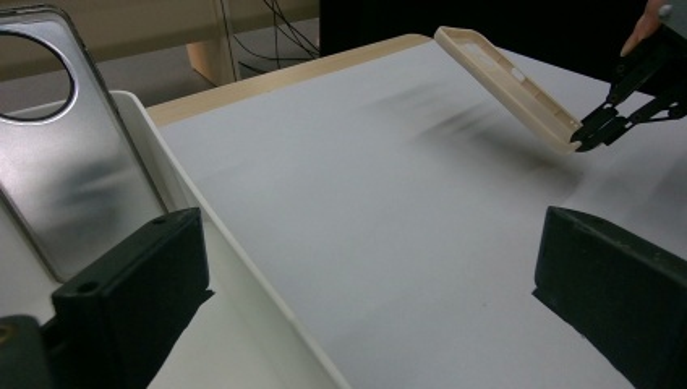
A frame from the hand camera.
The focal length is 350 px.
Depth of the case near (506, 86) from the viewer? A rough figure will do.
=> 335 millimeters.
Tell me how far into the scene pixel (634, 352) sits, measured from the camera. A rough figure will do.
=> 68 millimeters.
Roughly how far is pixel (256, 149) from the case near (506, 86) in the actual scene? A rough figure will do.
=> 253 millimeters.
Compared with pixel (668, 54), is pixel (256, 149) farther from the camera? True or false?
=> True.
